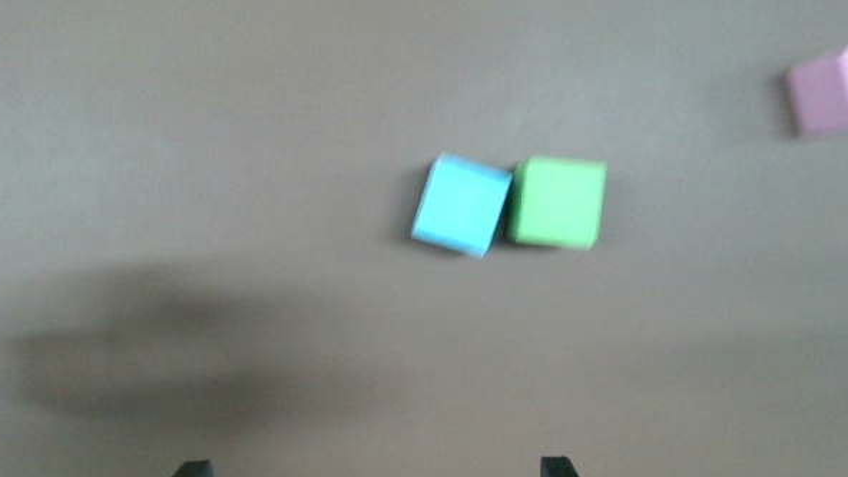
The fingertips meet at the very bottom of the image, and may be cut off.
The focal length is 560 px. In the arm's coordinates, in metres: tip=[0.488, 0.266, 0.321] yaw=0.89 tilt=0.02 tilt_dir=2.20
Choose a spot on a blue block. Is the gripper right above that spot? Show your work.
Blue block: at (464, 194)
Going straight down, the gripper lands at: (398, 296)
Error right in the picture ~ 0.053 m
Error up in the picture ~ 0.088 m
Picture right, in the arm's axes = (cos(yaw), sin(yaw)) = (cos(0.89), sin(0.89)) = (0.629, 0.777)
Picture up, in the arm's axes = (-sin(yaw), cos(yaw)) = (-0.777, 0.629)
Move = error right * picture right + error up * picture up = 0.053 * (0.629, 0.777) + 0.088 * (-0.777, 0.629) = (-0.035, 0.097) m
New position = tip + move = (0.488, 0.266) + (-0.035, 0.097) = (0.453, 0.363) m
Distance to move = sqrt((-0.035)**2 + 0.097**2) = 0.103 m
Lined up (within 0.02 m)? 0.103 >= 0.02, so no
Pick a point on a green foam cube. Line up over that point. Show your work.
Green foam cube: at (557, 201)
Going straight down, the gripper lands at: (398, 296)
Error right in the picture ~ 0.124 m
Error up in the picture ~ 0.082 m
Picture right, in the arm's axes = (cos(yaw), sin(yaw)) = (cos(0.89), sin(0.89)) = (0.629, 0.777)
Picture up, in the arm's axes = (-sin(yaw), cos(yaw)) = (-0.777, 0.629)
Move = error right * picture right + error up * picture up = 0.124 * (0.629, 0.777) + 0.082 * (-0.777, 0.629) = (0.014, 0.148) m
New position = tip + move = (0.488, 0.266) + (0.014, 0.148) = (0.502, 0.414) m
Distance to move = sqrt(0.014**2 + 0.148**2) = 0.149 m
Lined up already (within 0.02 m)? 0.149 >= 0.02, so no
